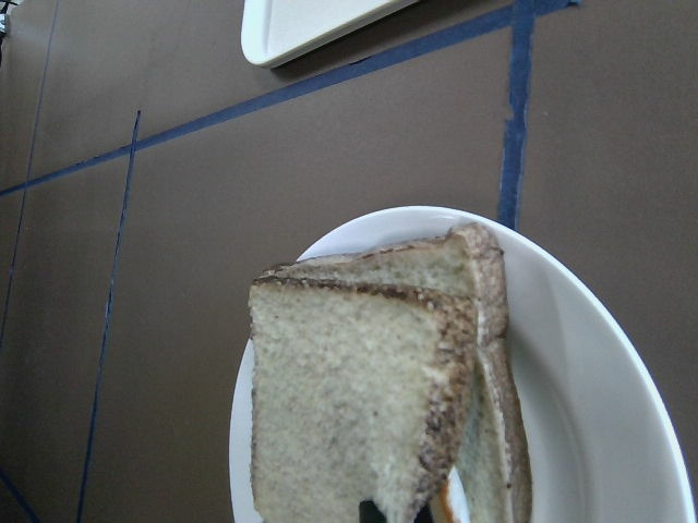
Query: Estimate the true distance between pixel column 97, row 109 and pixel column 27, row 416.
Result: 383 millimetres
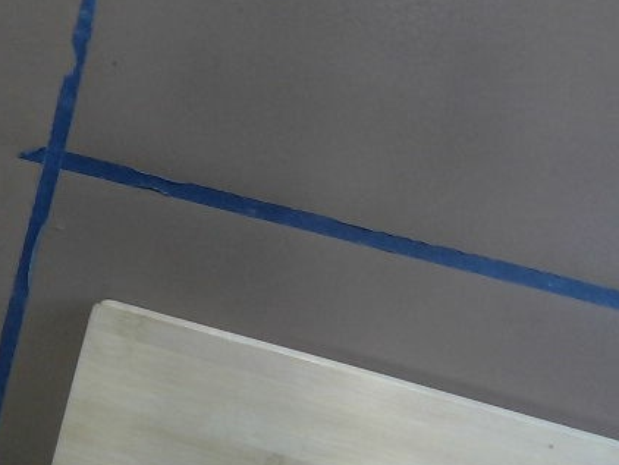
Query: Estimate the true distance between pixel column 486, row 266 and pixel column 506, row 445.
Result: 97 millimetres
